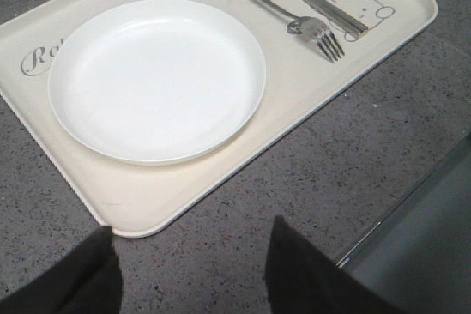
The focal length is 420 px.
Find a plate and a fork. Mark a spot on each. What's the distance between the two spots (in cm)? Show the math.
Plate: pixel (157, 80), depth ≈ 37.4 cm
Fork: pixel (313, 28), depth ≈ 39.3 cm
Offset in the image plane ≈ 15.2 cm
Depth offset = 39.3 - 37.4 = 1.9 cm
Straight-line distance = √(offset in the image plane² + depth offset²) = √(15.2² + 1.9²) = 15.3 cm
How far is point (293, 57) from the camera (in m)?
0.38
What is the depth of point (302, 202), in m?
0.31
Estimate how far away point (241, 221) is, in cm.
30.1
